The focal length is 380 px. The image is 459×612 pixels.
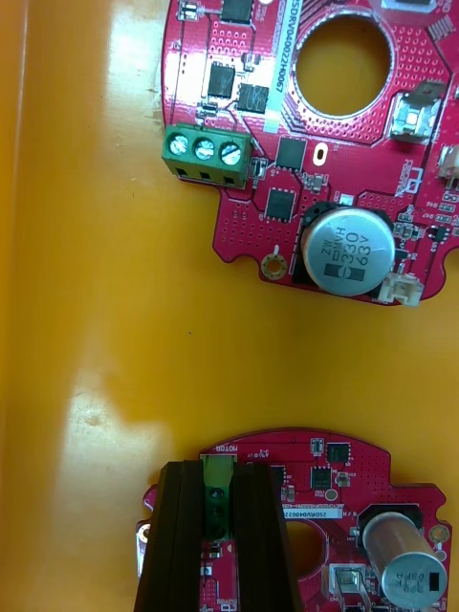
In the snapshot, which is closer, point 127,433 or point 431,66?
point 431,66

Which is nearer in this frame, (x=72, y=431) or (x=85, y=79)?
(x=85, y=79)

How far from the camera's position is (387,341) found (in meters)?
0.098

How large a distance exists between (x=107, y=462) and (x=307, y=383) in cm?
6.3

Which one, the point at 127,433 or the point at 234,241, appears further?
the point at 127,433

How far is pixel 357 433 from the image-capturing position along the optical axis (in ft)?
0.345

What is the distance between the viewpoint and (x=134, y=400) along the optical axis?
0.104m

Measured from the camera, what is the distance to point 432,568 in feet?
0.292

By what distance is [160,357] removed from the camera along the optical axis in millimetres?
100

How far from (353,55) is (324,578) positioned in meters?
0.136

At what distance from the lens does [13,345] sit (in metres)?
0.100

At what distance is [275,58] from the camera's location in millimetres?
75

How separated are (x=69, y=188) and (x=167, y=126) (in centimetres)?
3.4

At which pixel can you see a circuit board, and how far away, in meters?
(334, 477), 0.104 meters

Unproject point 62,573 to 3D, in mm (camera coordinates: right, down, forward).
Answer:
(-52, 91, 122)

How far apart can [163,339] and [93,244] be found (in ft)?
0.099

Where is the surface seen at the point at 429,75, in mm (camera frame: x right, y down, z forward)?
(40, -43, 71)

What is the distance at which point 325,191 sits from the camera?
8.0cm
